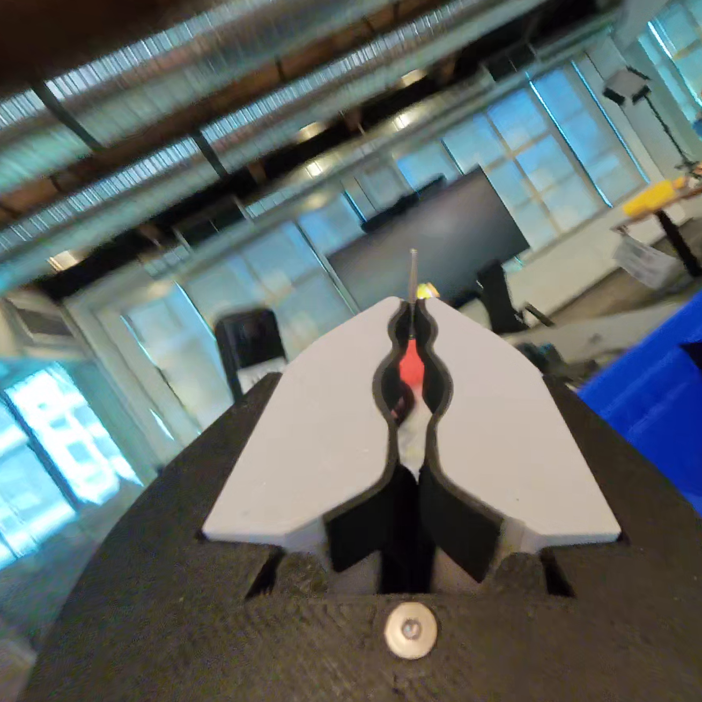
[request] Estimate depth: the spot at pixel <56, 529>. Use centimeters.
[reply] about 468.6 centimeters
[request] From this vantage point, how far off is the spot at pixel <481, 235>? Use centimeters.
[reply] about 381.0 centimeters
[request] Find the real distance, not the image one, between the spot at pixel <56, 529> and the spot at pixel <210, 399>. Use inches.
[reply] about 69.5 inches
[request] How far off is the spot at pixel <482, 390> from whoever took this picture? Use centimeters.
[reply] about 8.9 centimeters
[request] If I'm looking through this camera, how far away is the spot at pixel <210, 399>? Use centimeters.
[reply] about 524.4 centimeters
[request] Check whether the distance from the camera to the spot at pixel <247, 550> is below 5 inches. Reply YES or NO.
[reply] YES
